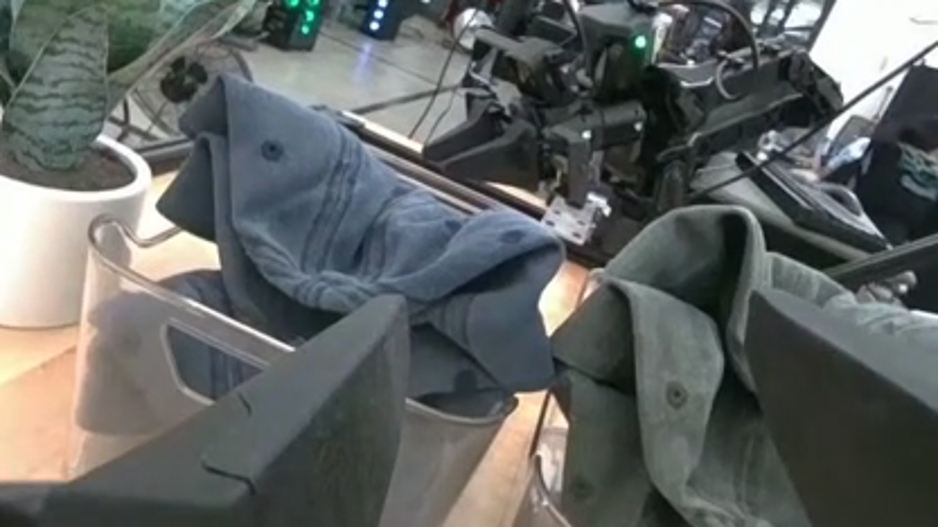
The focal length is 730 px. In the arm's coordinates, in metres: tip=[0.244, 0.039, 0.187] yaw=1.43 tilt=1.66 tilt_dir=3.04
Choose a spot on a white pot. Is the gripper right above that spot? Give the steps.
White pot: at (3, 230)
Where the gripper would land: below the picture
Error right in the picture ≈ -0.203 m
Error up in the picture ≈ 0.215 m
Picture right, in the arm's axes = (cos(yaw), sin(yaw)) = (cos(1.43), sin(1.43)) = (0.140, 0.990)
Picture up, in the arm's axes = (-sin(yaw), cos(yaw)) = (-0.990, 0.140)
Move = error right * picture right + error up * picture up = -0.203 * (0.140, 0.990) + 0.215 * (-0.990, 0.140) = (-0.241, -0.171) m
Target = tip + move = (0.244, 0.039) + (-0.241, -0.171) = (0.003, -0.132) m
Distance to move = sqrt((-0.241)^2 + (-0.171)^2) = 0.296 m
Lined up (within 0.02 m)? 0.296 >= 0.02, so no
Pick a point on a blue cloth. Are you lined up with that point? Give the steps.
Blue cloth: at (332, 237)
Where the gripper would land: below the picture
Error right in the picture ≈ -0.060 m
Error up in the picture ≈ 0.200 m
Picture right, in the arm's axes = (cos(yaw), sin(yaw)) = (cos(1.43), sin(1.43)) = (0.140, 0.990)
Picture up, in the arm's axes = (-sin(yaw), cos(yaw)) = (-0.990, 0.140)
Move = error right * picture right + error up * picture up = -0.060 * (0.140, 0.990) + 0.200 * (-0.990, 0.140) = (-0.206, -0.031) m
Target = tip + move = (0.244, 0.039) + (-0.206, -0.031) = (0.038, 0.008) m
Distance to move = sqrt((-0.206)^2 + (-0.031)^2) = 0.208 m
Lined up (within 0.02 m)? 0.208 >= 0.02, so no
